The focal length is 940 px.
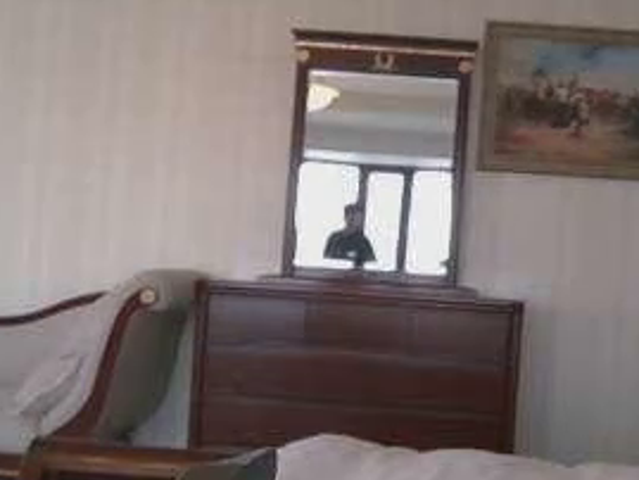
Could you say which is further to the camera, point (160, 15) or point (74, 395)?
point (160, 15)

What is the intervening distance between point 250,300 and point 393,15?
1.314m

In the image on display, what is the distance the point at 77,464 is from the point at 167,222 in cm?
204.1

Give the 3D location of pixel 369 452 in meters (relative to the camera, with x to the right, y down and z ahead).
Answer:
(0.094, 0.390, 1.713)

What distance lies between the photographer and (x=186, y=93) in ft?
12.637

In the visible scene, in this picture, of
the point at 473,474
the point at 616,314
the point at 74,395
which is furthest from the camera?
the point at 616,314

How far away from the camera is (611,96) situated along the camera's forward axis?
366.0cm

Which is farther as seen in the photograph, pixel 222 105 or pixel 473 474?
pixel 222 105

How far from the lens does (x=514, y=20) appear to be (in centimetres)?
372.2

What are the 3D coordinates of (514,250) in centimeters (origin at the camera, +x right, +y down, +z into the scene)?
(78.3, 4.3, 369.5)

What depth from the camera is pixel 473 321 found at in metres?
3.238

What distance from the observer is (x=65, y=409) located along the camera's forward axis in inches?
123.53

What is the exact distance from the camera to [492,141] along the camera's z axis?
3.708 meters

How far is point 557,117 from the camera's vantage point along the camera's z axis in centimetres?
368.2

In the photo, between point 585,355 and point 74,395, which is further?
point 585,355

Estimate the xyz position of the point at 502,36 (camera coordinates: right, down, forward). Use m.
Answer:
(0.737, -0.816, 3.714)

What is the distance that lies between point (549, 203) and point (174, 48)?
162.6cm

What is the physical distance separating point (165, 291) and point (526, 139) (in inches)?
60.89

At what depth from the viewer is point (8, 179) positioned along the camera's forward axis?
12.843 feet

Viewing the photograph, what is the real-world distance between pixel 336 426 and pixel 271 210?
3.159ft

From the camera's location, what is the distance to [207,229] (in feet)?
12.556

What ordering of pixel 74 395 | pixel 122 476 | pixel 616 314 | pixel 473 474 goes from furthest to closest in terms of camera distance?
1. pixel 616 314
2. pixel 74 395
3. pixel 122 476
4. pixel 473 474

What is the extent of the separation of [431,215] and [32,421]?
1626mm
